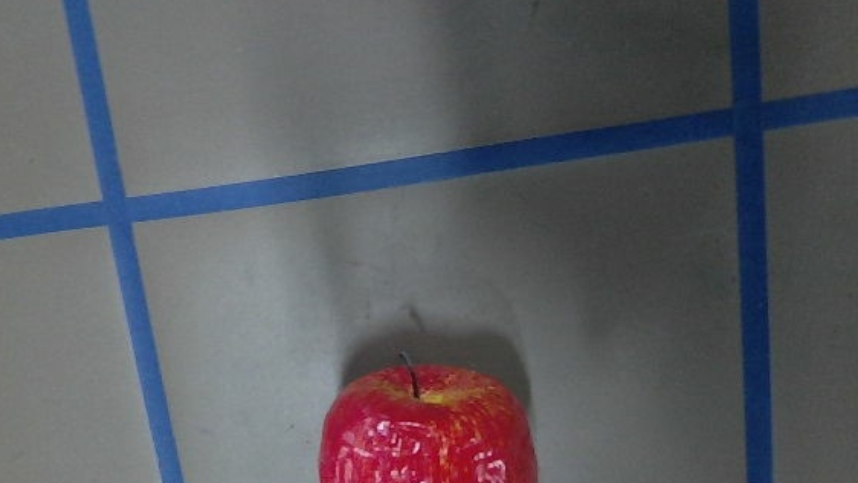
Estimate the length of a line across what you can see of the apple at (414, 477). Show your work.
Actual span ≈ 7.3 cm
Edges: (319, 477), (536, 477)
Span in the image = 536 − 319 = 217 px
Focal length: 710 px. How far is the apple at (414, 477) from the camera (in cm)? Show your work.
Distance from the camera = focal length × actual span / span in the image = 710 × 7.3 / 217 = 23.9 cm
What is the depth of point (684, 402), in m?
0.274
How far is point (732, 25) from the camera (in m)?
0.244
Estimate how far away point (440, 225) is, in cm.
26.8
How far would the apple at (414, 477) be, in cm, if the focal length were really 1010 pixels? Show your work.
Distance from the camera = focal length × actual span / span in the image = 1010 × 7.3 / 217 = 34.0 cm
